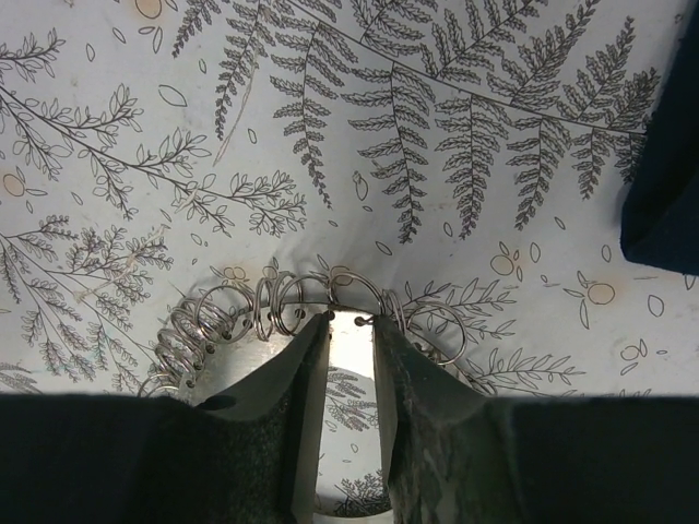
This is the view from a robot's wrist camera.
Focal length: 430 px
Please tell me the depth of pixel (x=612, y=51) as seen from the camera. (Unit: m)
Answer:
It's about 0.113 m away.
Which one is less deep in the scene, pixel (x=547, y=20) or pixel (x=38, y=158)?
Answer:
Pixel (x=547, y=20) is nearer.
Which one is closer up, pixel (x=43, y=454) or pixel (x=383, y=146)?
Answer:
The closer one is pixel (x=43, y=454).
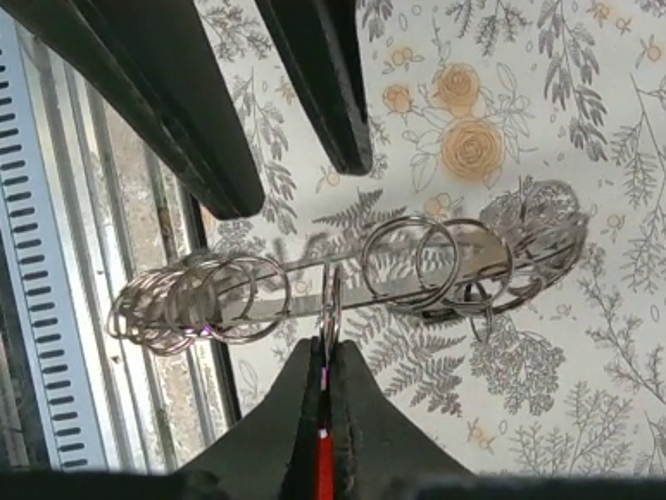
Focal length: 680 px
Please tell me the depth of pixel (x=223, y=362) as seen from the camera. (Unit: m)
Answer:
It's about 0.459 m away.
